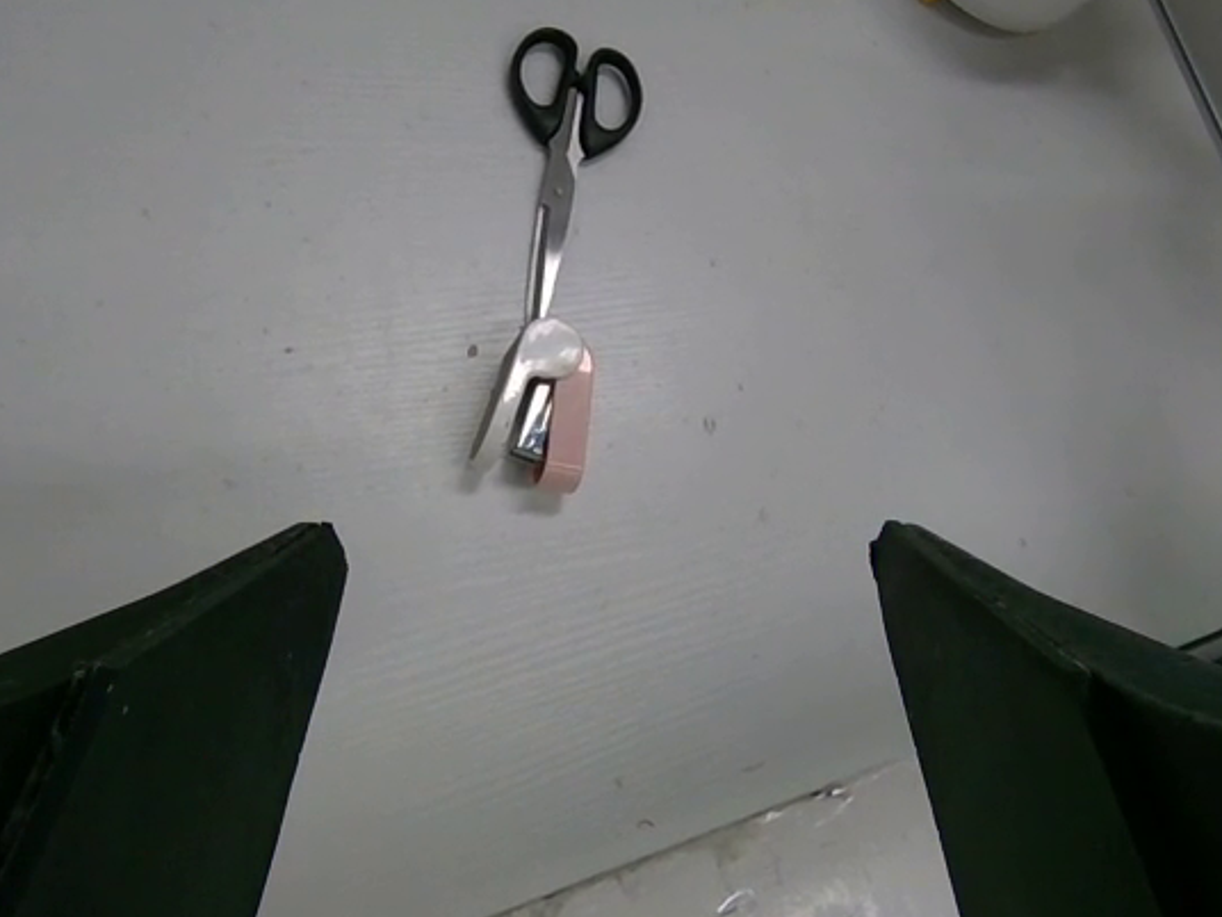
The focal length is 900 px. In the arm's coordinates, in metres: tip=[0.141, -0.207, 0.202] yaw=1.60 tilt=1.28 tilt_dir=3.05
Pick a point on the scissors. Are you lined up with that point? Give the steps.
Scissors: pixel (561, 124)
Where the gripper would land if lowered vertically: (420, 673)
Error right in the picture ≈ 0.041 m
Error up in the picture ≈ 0.244 m
Picture right, in the arm's axes = (cos(yaw), sin(yaw)) = (cos(1.60), sin(1.60)) = (-0.029, 1.000)
Picture up, in the arm's axes = (-sin(yaw), cos(yaw)) = (-1.000, -0.029)
Move = error right × picture right + error up × picture up = 0.041 × (-0.029, 1.000) + 0.244 × (-1.000, -0.029) = (-0.245, 0.034) m
Goal = tip + move = (0.141, -0.207) + (-0.245, 0.034) = (-0.104, -0.173) m
Length of the move = √((-0.245)² + 0.034²) = 0.247 m
Lined up (within 0.02 m)? 0.247 ≥ 0.02, so no
